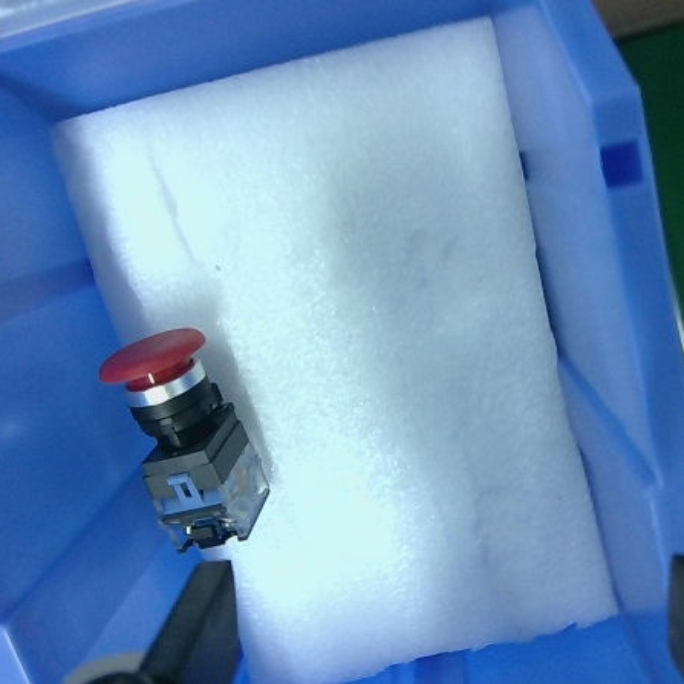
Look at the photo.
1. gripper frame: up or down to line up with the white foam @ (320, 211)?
Up
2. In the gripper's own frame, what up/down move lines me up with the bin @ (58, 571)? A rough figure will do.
3 centimeters down
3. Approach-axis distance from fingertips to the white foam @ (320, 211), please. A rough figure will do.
Around 11 centimeters
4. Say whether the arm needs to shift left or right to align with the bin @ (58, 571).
Left
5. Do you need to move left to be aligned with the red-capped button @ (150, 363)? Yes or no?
Yes
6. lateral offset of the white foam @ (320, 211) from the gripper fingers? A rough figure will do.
4 centimeters left
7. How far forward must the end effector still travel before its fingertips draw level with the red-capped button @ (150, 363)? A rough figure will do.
Around 9 centimeters
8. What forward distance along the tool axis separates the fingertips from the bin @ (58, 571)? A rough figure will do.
Around 6 centimeters
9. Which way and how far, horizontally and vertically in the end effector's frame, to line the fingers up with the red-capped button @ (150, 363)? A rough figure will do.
10 centimeters left, 3 centimeters up
